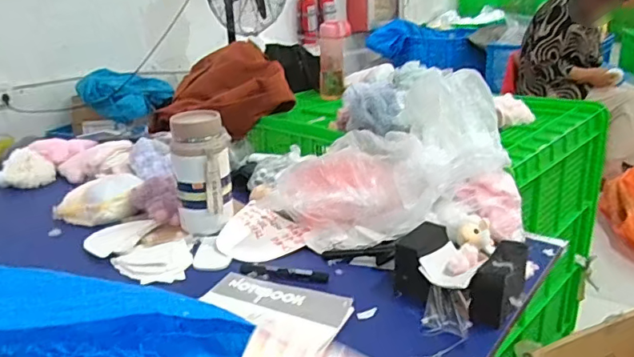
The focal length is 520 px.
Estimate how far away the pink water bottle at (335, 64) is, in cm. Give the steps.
Edge pixels: (335, 19), (329, 100)
Actual span ≈ 23.1 cm
Span in the image = sqrt((335 - 329)^2 + (100 - 19)^2) = 81 px
Depth = focal length * actual span / span in the image = 520 * 23.1 / 81 = 148.3 cm
